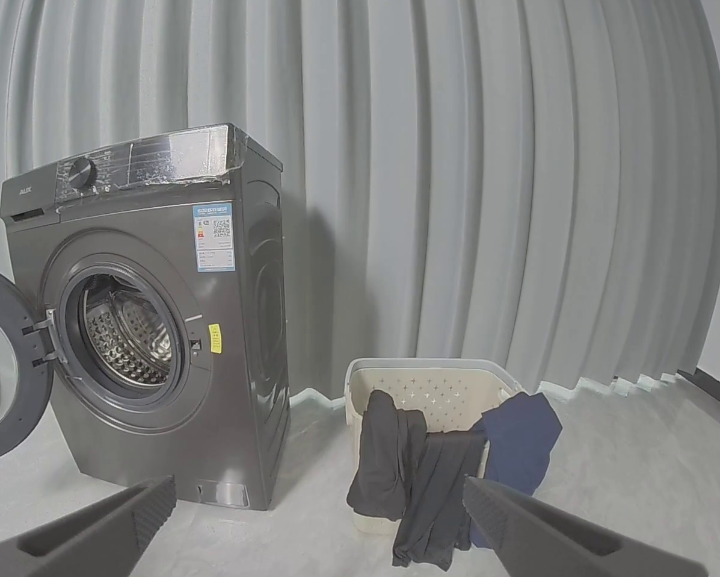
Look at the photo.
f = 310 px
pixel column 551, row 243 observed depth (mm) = 1084
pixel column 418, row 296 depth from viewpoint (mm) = 1106
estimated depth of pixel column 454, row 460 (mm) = 507
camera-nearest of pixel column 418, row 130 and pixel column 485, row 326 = pixel column 418, row 130
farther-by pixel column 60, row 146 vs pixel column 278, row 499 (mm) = 142
